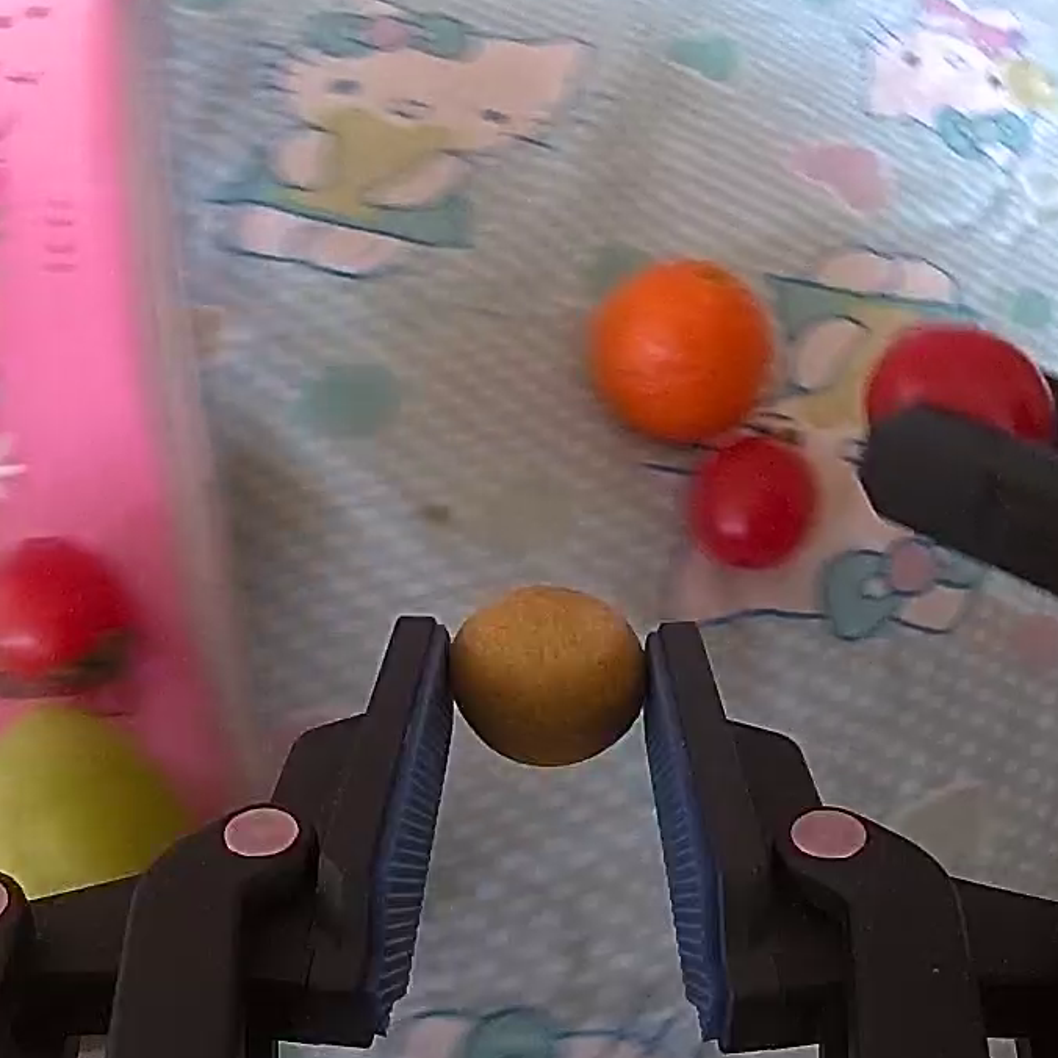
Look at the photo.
Query: Would the cherry tomato at (753, 498) lead if the cherry tomato at (753, 498) and the large green fruit at (58, 808) got reeled in toward the camera together?
Result: no
Query: Reading the picture downward from its upper edge, which comes last, the cherry tomato at (753, 498) or the large green fruit at (58, 808)?
Result: the large green fruit
Query: If they were matching objects, which would take up more pixels in this wrist-camera shot, the large green fruit at (58, 808) or the cherry tomato at (753, 498)?
Result: the large green fruit
Query: If this picture were projected onto a screen, which side would the large green fruit at (58, 808) be on for the audience in front: left or right?
Result: left
Query: Asked which side of the large green fruit at (58, 808) the cherry tomato at (753, 498) is on, which answer would be a lie, right or left?
Result: left
